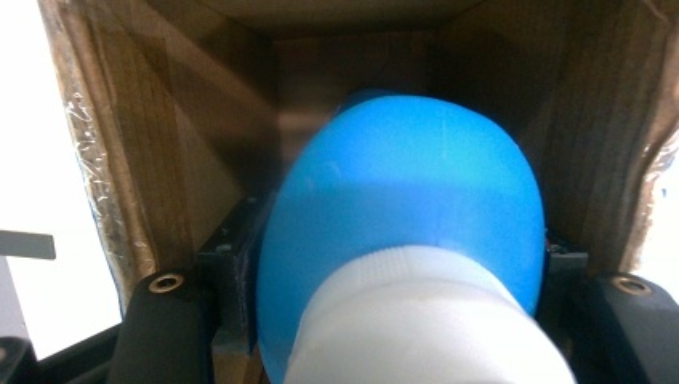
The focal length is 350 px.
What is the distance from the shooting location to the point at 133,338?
0.054 m

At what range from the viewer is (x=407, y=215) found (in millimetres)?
61

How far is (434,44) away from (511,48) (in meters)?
0.093

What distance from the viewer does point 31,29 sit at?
0.709 ft

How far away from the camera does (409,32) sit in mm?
207

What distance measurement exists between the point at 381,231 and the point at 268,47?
17.0 centimetres

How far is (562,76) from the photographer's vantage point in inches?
3.63

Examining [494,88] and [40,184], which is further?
[40,184]

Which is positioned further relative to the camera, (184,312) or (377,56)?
(377,56)

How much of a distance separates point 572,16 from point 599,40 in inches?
0.51

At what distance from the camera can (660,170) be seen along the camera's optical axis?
0.221 ft

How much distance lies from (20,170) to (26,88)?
5.9 centimetres

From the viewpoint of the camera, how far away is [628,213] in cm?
7.4

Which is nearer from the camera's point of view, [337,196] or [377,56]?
[337,196]

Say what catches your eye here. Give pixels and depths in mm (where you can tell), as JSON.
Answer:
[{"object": "blue bottle", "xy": [409, 216], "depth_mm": 61}, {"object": "matt white ribbed cap", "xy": [417, 320]}]

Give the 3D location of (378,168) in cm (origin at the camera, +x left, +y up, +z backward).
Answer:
(-0.7, 0.4, -6.2)

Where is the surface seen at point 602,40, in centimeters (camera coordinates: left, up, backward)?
(-6.0, 3.5, -7.9)

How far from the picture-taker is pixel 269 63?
20.1cm
